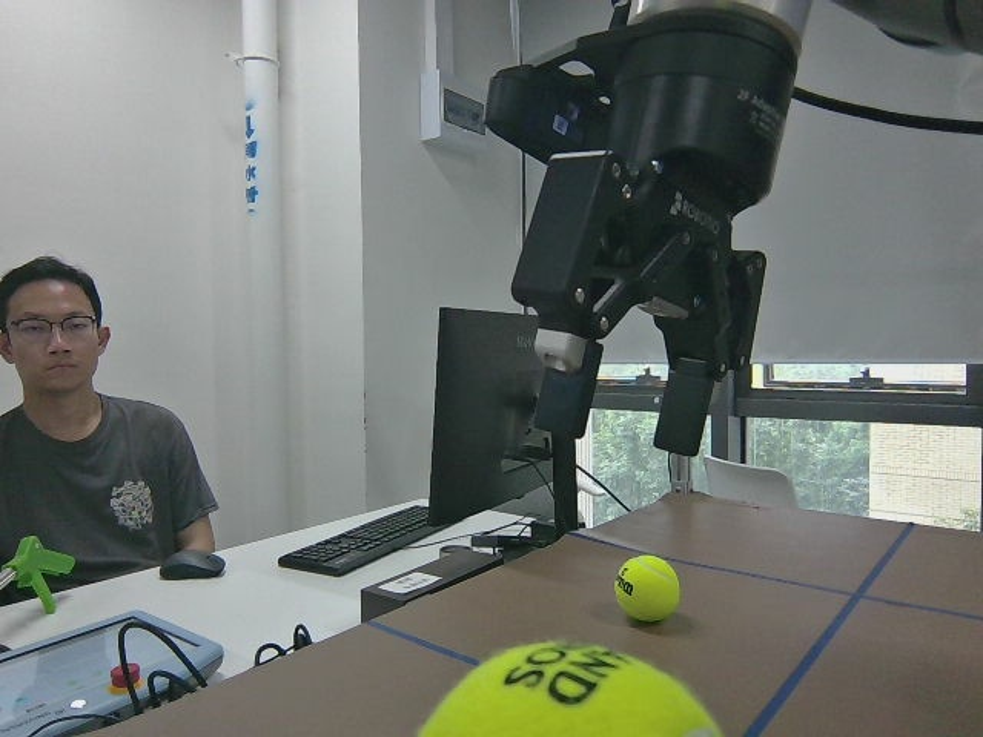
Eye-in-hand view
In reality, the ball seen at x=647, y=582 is 7 centimeters wide.
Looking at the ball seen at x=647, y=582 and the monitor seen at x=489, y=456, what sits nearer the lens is the ball.
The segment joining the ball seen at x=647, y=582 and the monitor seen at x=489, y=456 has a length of 44 centimeters.
